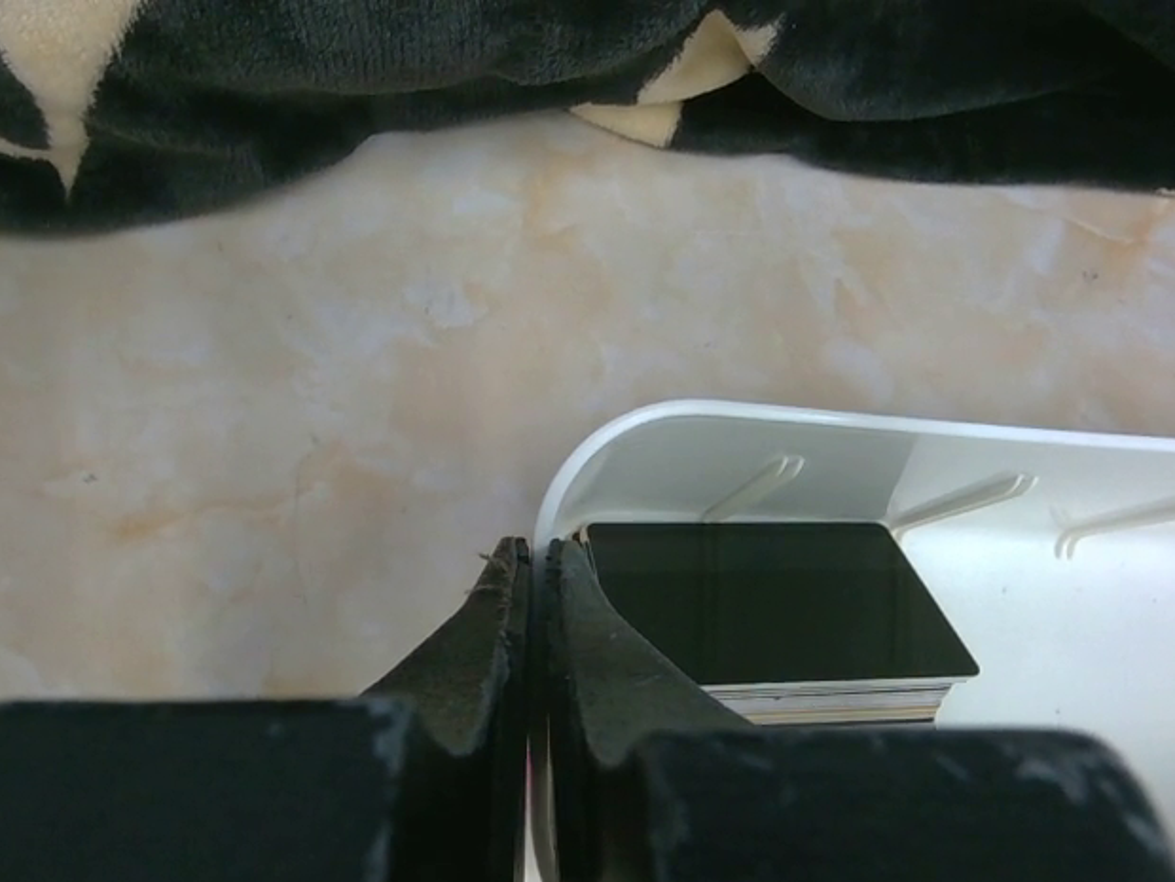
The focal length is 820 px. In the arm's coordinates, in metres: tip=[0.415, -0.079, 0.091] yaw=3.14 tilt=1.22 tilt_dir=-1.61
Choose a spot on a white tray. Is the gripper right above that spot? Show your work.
White tray: at (1120, 554)
Where the gripper would land: (511, 619)
Gap right in the picture ≈ 0.183 m
Gap up in the picture ≈ 0.022 m
Picture right, in the arm's axes = (cos(yaw), sin(yaw)) = (cos(3.14), sin(3.14)) = (-1.000, 0.002)
Picture up, in the arm's axes = (-sin(yaw), cos(yaw)) = (-0.002, -1.000)
Move = gap right × picture right + gap up × picture up = 0.183 × (-1.000, 0.002) + 0.022 × (-0.002, -1.000) = (-0.183, -0.022) m
Target = tip + move = (0.415, -0.079) + (-0.183, -0.022) = (0.232, -0.101) m
Distance to move = √((-0.183)² + (-0.022)²) = 0.184 m
Lined up (within 0.02 m)? 0.184 ≥ 0.02, so no
